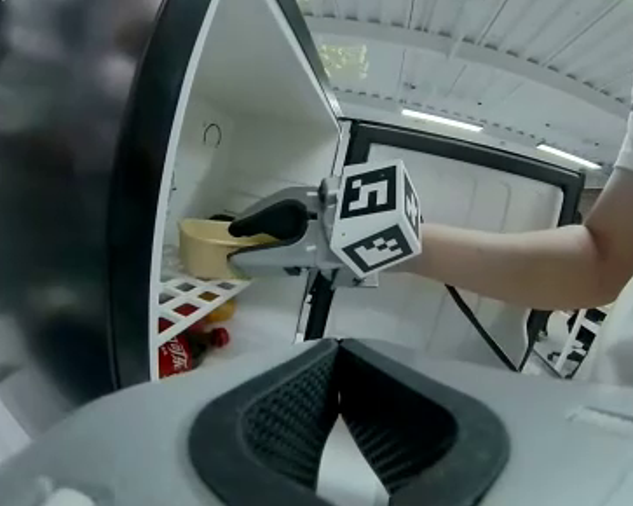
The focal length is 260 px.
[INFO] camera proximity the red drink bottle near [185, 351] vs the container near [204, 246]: The container
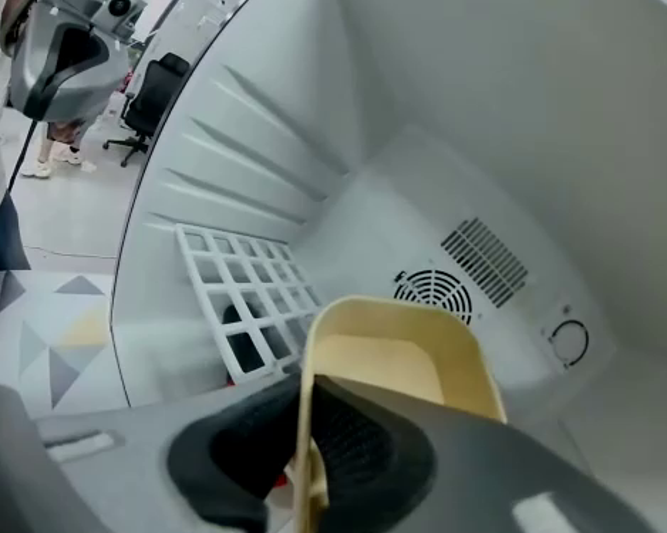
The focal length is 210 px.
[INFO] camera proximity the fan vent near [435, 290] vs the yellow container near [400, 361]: The yellow container
